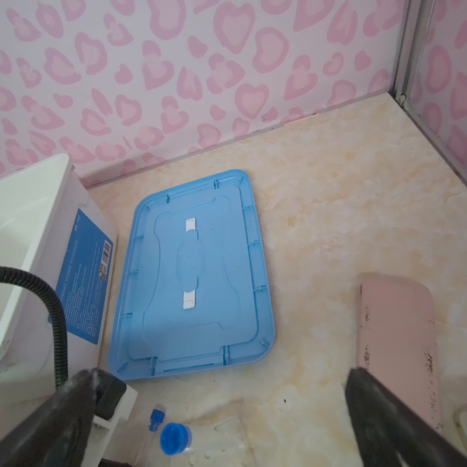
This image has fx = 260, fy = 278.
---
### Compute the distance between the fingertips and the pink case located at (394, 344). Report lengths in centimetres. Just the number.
25.5

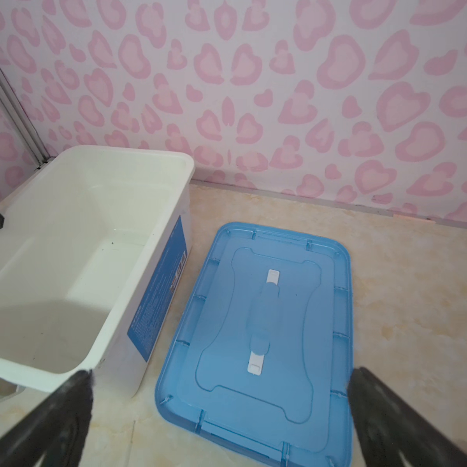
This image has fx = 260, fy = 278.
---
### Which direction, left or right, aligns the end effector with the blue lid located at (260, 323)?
right

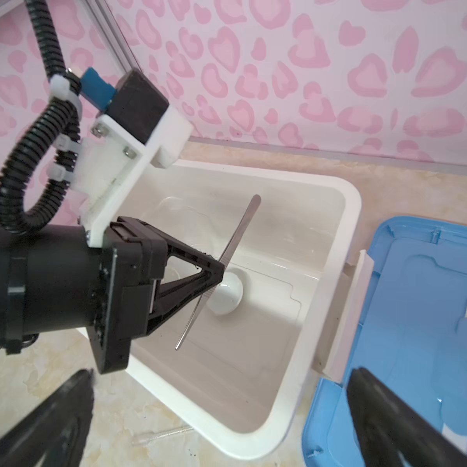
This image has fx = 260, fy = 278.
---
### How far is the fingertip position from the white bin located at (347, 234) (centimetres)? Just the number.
17.6

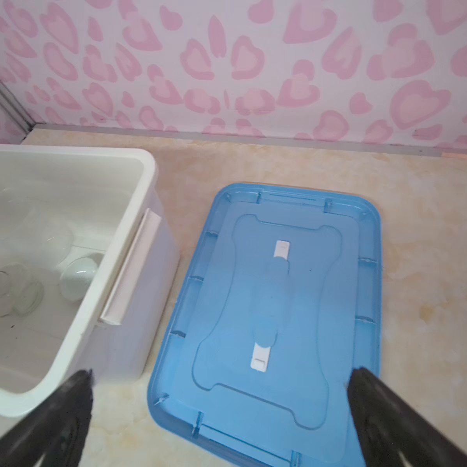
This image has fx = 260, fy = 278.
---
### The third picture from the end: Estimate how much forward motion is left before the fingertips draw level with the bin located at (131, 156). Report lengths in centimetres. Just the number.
37.9

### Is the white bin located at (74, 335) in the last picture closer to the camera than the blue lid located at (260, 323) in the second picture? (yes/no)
Yes.

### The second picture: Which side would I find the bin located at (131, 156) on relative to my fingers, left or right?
left

